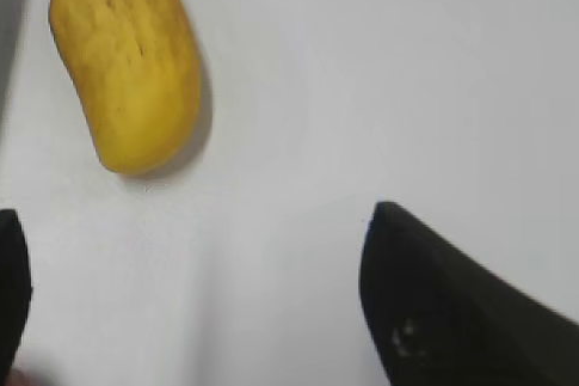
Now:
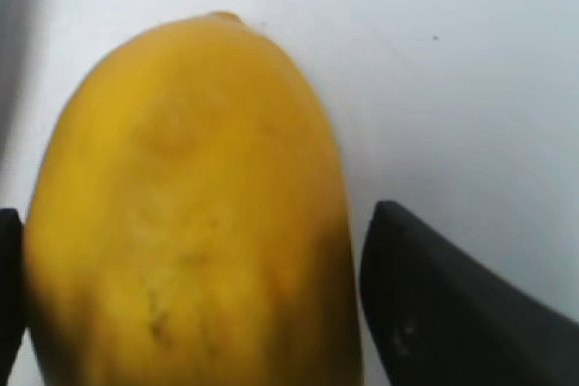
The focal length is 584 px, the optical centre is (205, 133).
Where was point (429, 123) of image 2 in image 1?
out of view
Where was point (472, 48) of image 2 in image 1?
out of view
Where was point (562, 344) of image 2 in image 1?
on the gripper
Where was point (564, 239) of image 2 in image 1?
out of view
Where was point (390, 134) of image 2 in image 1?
out of view
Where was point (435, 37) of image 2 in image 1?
out of view
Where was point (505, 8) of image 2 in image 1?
out of view
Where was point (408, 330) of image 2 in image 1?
on the gripper
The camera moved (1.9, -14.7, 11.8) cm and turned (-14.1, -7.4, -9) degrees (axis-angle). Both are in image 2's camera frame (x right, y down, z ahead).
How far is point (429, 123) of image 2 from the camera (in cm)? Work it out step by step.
Same point in image 1: out of view, so can't triangulate
Estimated depth ≈ 12.0 cm
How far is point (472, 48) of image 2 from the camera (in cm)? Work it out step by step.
Same point in image 1: out of view, so can't triangulate
Estimated depth ≈ 11.7 cm
